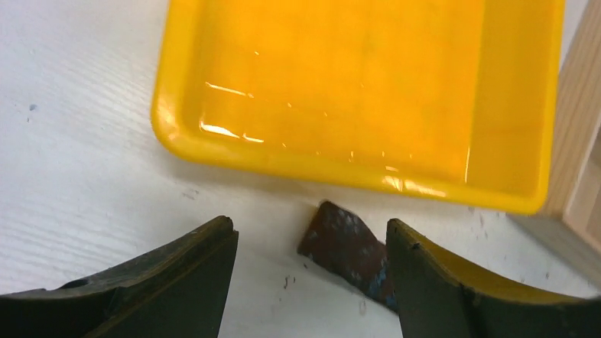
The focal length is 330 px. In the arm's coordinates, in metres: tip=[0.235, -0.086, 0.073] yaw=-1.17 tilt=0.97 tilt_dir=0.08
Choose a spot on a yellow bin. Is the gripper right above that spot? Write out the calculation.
Yellow bin: at (383, 94)
Going straight down, the gripper lands at: (268, 213)
Error right in the picture ≈ 0.086 m
Error up in the picture ≈ 0.086 m
Picture right, in the arm's axes = (cos(yaw), sin(yaw)) = (cos(-1.17), sin(-1.17)) = (0.390, -0.921)
Picture up, in the arm's axes = (-sin(yaw), cos(yaw)) = (0.921, 0.390)
Move = error right × picture right + error up × picture up = 0.086 × (0.390, -0.921) + 0.086 × (0.921, 0.390) = (0.113, -0.046) m
Target = tip + move = (0.235, -0.086) + (0.113, -0.046) = (0.348, -0.132) m
Distance to move = √(0.113² + (-0.046)²) = 0.122 m
Lined up (within 0.02 m)? 0.122 ≥ 0.02, so no
